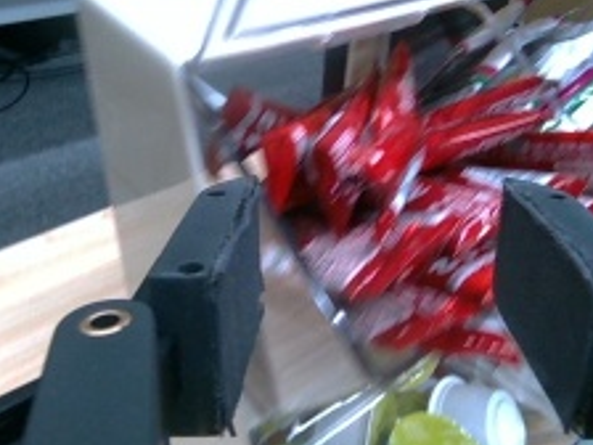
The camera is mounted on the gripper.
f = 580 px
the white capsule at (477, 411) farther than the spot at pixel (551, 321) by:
0.187 metres
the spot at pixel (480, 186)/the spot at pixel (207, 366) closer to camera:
the spot at pixel (207, 366)
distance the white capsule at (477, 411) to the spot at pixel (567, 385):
0.207 metres
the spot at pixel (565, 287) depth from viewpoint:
0.076 metres
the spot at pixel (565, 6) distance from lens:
0.283 metres
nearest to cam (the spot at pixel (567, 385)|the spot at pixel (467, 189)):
the spot at pixel (567, 385)
